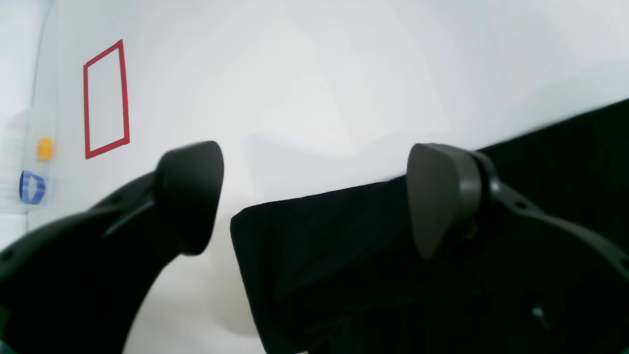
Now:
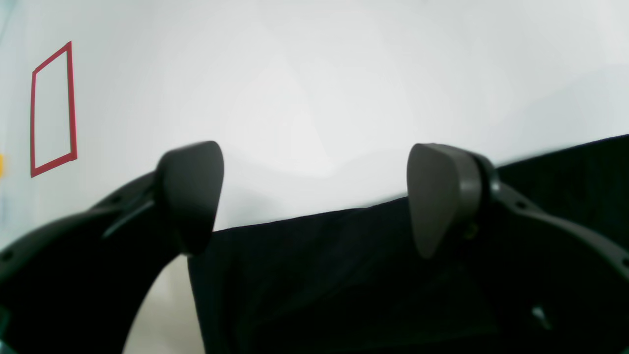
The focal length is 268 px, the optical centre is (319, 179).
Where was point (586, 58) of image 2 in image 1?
[598, 44]
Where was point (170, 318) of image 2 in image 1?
[210, 281]
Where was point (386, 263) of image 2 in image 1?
[407, 232]
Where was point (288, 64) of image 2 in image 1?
[318, 55]
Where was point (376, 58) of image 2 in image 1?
[400, 48]
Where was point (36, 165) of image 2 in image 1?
[91, 149]
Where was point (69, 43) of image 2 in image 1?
[120, 41]
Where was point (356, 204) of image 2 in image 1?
[380, 179]
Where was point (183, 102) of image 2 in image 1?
[223, 91]
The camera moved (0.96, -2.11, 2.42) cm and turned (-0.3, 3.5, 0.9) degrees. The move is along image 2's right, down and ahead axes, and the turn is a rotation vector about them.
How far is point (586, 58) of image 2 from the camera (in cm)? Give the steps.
Same point in image 1: (598, 44)
Lens distortion: too large to triangulate
Depth: about 17.3 cm
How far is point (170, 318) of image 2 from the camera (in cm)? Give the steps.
Same point in image 1: (210, 281)
Lens distortion: small
With the camera's turn undone = (210, 281) rotated by (0.3, -3.5, -0.9) degrees = (192, 284)
Disparity in y = 284 - 318 = -34 px
Pixels from centre = 284 - 179 = 105 px
Depth = (focal length * move down - pixels from centre * move ahead) / disparity = (268 * (-2.11) - 105 * 2.42) / (-34) = (-565.48 - 254.1) / (-34) = -819.58 / (-34) = 24.1 cm
